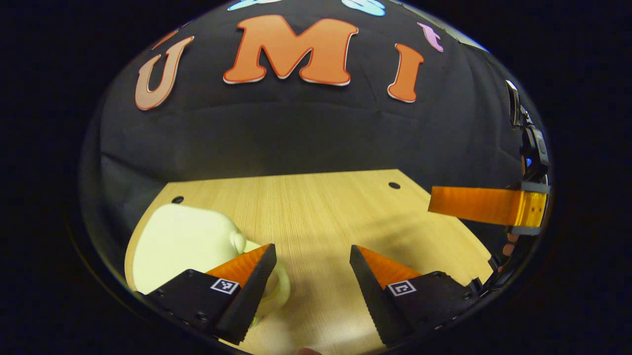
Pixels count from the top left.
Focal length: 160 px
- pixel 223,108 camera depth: 15.1 in
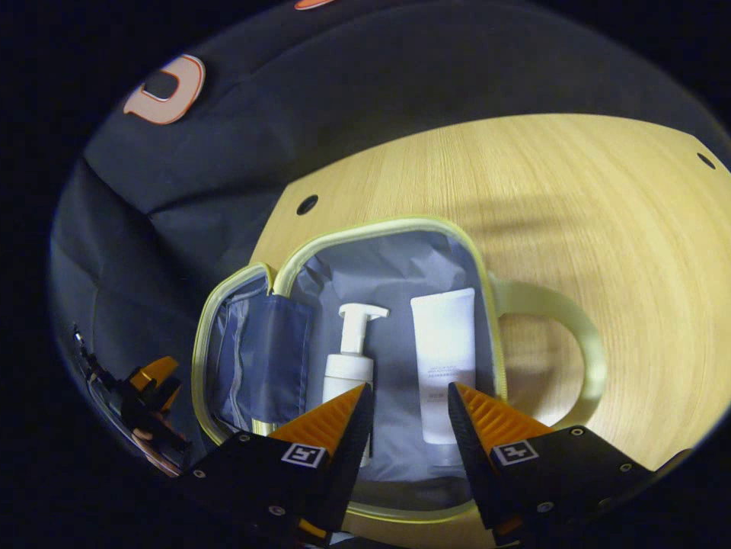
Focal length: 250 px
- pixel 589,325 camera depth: 5.2 in
